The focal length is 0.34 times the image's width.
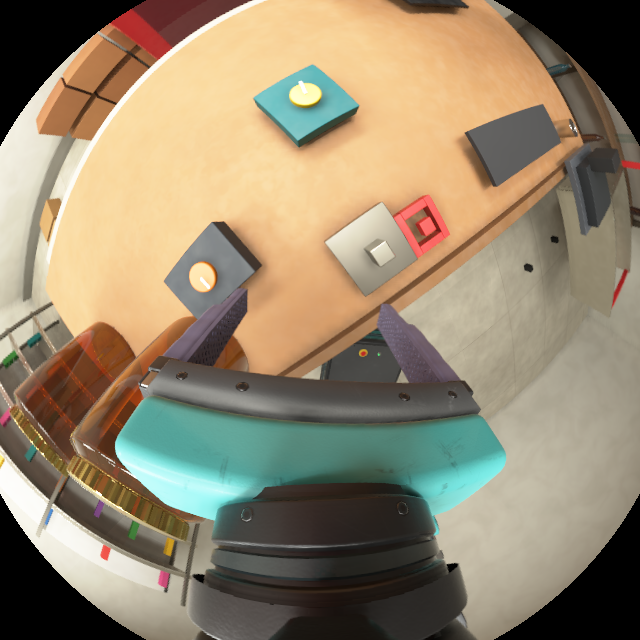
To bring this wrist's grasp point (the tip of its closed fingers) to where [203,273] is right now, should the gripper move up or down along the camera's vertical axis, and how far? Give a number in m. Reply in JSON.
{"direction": "up", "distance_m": 0.069}

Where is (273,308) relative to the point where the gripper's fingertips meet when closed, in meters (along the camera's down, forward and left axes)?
(-0.014, 0.275, 0.099)

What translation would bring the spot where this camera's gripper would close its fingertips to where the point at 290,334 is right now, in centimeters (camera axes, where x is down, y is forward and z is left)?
(4.6, 30.4, 6.4)

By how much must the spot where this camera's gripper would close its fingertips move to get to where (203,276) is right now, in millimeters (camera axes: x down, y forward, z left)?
(-64, 135, 199)

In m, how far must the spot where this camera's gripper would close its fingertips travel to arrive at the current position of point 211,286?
0.24

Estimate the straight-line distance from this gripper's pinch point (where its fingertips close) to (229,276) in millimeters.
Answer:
223

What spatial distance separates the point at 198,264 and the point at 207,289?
0.05 m

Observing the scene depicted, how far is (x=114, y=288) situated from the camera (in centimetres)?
43.0

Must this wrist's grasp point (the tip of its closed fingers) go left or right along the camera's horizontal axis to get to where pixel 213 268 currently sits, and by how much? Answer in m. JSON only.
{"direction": "left", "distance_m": 0.179}

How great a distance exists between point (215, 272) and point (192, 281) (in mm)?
49

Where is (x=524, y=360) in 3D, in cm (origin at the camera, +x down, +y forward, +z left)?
(47.3, 174.1, -238.9)

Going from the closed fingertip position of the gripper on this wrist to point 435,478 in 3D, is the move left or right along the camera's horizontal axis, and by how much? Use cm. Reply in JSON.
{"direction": "right", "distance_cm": 3.7}

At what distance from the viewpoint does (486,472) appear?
4.3cm

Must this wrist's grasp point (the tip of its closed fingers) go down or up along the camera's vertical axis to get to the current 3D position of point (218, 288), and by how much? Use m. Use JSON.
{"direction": "up", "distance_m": 0.045}

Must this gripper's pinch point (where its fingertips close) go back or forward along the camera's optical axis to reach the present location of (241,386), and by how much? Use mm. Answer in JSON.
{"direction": "back", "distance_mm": 139}

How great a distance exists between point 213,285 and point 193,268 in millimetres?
49

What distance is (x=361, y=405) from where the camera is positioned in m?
0.07

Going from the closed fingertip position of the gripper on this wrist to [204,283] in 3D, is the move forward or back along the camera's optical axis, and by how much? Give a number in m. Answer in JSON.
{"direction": "forward", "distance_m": 0.136}

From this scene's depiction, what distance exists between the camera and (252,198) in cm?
37.9

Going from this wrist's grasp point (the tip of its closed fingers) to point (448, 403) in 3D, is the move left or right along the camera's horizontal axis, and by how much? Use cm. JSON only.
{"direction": "right", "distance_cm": 5.6}
